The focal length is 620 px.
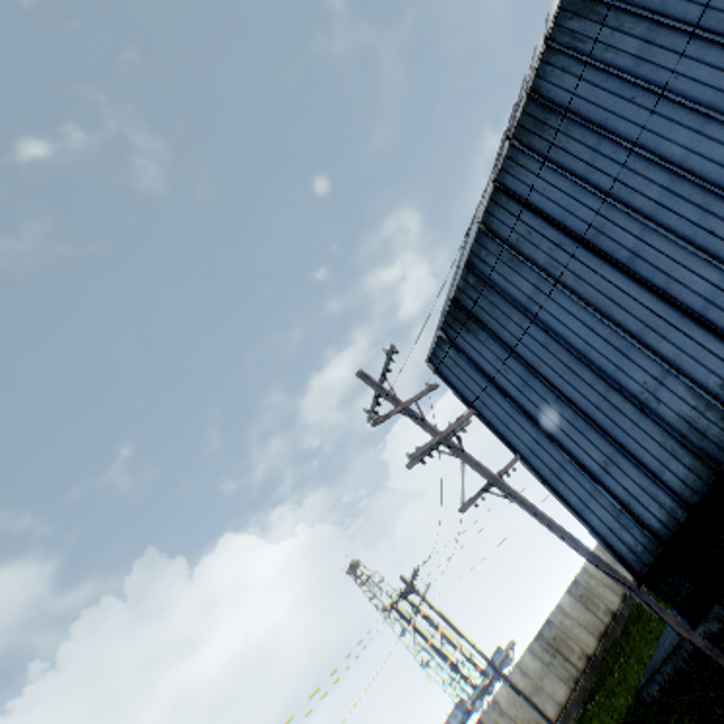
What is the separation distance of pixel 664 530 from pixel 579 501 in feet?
8.66

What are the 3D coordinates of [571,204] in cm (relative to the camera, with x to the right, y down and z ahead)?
(596, -439, 1630)

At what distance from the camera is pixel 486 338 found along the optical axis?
20083mm

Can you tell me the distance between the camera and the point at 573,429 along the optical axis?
707 inches

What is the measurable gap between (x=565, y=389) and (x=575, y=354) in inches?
45.5

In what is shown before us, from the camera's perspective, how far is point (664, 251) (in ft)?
47.3

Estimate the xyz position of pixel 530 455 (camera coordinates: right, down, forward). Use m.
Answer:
(5.51, 2.82, 19.54)

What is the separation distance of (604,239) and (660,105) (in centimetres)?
361

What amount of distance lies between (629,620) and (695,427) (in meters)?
24.9

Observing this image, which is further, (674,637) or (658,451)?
(674,637)

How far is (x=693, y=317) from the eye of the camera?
14106 millimetres

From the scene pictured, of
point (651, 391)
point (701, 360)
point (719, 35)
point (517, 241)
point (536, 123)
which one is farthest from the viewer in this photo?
point (517, 241)

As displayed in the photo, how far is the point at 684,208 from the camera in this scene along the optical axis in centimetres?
1378

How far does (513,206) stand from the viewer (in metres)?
18.0

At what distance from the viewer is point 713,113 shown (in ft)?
41.4

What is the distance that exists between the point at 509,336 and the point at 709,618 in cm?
900

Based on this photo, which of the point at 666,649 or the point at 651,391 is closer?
the point at 651,391

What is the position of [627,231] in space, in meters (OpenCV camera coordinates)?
(7.00, -3.38, 15.10)

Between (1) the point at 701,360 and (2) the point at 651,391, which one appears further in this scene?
(2) the point at 651,391

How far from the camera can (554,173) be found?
16532mm

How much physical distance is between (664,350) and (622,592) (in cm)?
2867

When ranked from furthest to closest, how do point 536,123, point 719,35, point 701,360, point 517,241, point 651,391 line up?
point 517,241
point 536,123
point 651,391
point 701,360
point 719,35

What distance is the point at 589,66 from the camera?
14.9 meters
